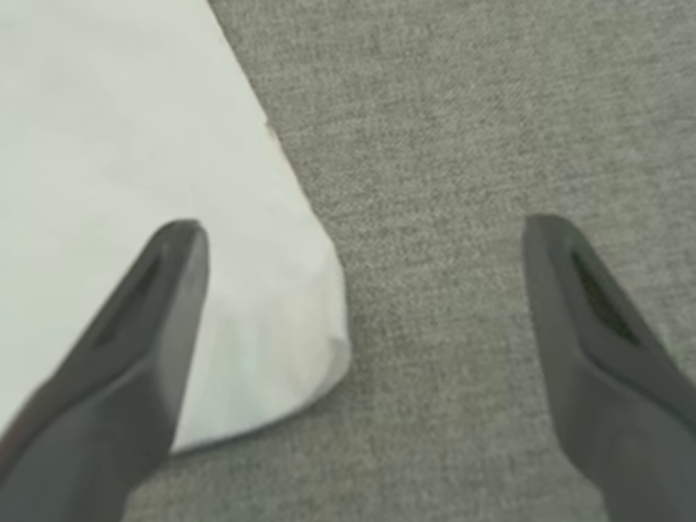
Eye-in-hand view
sensor-to-point 323,81 distance - 14.5 centimeters
point 526,21 depth from viewpoint - 14.7 centimeters
nearest to cam (point 147,31|point 397,268) - Point 397,268
